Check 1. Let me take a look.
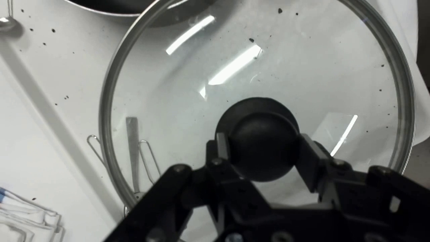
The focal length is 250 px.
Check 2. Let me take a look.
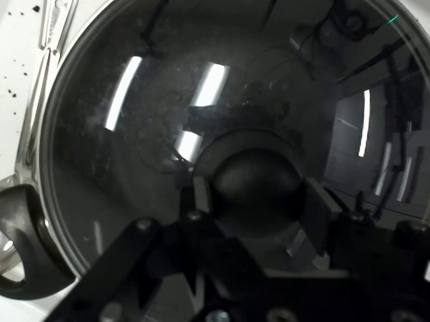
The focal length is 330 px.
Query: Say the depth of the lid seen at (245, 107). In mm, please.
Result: 212 mm
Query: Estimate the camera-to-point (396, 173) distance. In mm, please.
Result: 223 mm
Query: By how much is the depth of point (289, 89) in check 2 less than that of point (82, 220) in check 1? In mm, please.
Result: 172 mm
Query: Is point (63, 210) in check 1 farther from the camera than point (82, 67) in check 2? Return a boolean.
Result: True
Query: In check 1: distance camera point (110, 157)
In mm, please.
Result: 211 mm
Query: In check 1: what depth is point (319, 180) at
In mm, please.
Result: 134 mm
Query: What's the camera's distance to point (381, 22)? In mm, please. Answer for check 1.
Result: 194 mm
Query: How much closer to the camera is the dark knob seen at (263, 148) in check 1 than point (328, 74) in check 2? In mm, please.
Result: 49 mm
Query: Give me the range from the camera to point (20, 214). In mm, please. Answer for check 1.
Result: 386 mm
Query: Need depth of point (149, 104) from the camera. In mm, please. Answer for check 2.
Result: 211 mm
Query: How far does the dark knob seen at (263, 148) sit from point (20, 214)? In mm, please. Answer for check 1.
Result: 422 mm
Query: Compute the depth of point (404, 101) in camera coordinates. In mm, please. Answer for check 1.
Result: 205 mm
